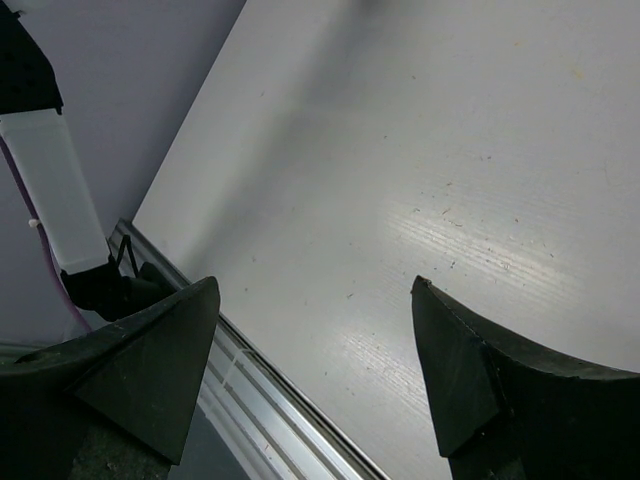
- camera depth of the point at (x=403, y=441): 13 inches.
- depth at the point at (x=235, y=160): 24 inches.
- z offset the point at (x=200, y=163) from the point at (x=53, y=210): 10 inches.
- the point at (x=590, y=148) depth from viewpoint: 12 inches.
